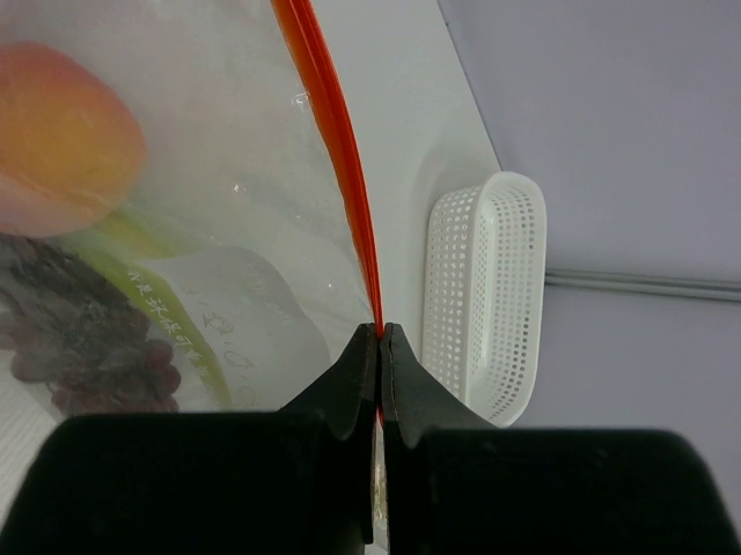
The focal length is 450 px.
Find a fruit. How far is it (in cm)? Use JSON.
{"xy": [73, 147], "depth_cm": 27.1}
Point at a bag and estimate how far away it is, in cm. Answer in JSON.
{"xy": [189, 268], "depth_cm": 35.0}
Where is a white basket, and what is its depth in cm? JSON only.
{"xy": [488, 230], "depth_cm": 72.5}
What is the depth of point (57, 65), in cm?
26.7
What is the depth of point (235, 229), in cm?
38.2
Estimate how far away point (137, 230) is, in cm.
32.0
